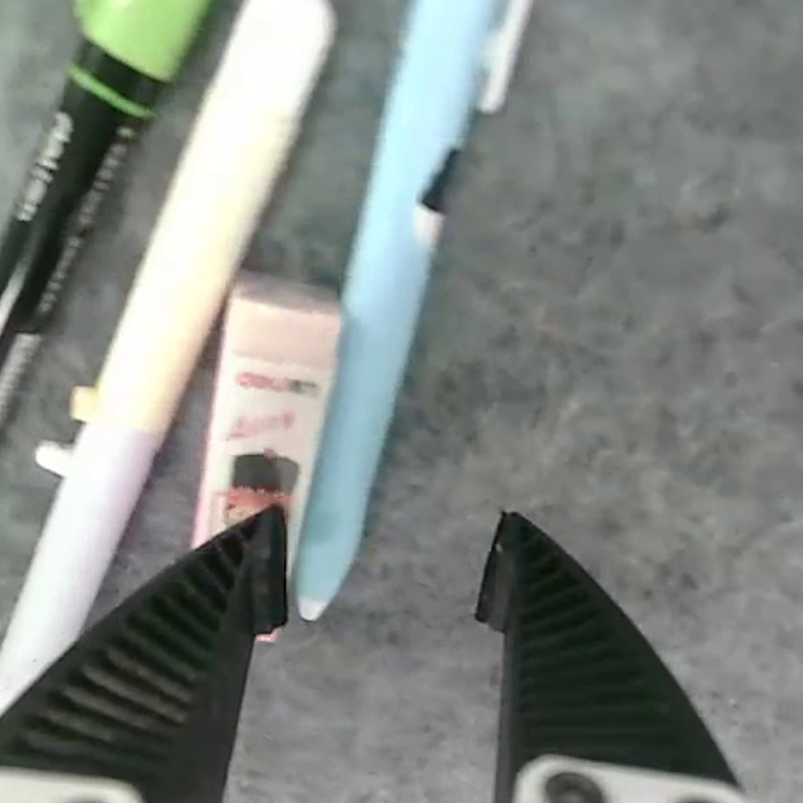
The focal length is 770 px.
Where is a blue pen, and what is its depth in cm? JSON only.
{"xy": [383, 293], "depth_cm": 11.1}
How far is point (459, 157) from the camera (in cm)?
11.0
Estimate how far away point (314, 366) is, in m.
0.111
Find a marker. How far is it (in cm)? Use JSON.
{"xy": [30, 293], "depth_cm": 11.2}
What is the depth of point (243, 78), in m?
0.100
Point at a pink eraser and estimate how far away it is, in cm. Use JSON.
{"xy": [257, 448], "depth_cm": 11.6}
